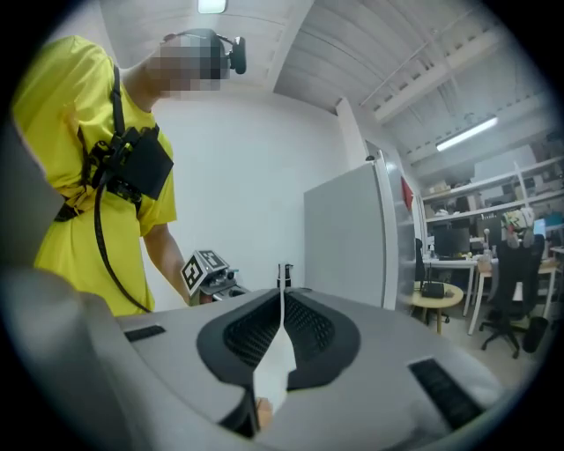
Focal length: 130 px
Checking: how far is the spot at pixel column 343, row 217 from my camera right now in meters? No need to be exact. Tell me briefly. Roughly 0.61 m.
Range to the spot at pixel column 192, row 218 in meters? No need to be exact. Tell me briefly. Roughly 0.74 m from the viewpoint.
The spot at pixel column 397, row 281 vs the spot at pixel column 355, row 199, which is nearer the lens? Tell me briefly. Looks like the spot at pixel column 397, row 281.
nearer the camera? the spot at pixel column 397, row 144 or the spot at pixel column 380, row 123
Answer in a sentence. The spot at pixel column 380, row 123 is in front.
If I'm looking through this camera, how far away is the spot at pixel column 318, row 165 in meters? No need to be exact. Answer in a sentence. That's 1.14 m.
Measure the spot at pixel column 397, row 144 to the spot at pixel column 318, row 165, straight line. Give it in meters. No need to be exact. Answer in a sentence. The distance is about 2.30 m.
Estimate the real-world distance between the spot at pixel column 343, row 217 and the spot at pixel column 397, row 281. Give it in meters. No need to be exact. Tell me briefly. Approximately 0.36 m.
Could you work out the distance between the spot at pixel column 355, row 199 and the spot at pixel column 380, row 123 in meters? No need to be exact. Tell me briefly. Straight line: 1.94 m.
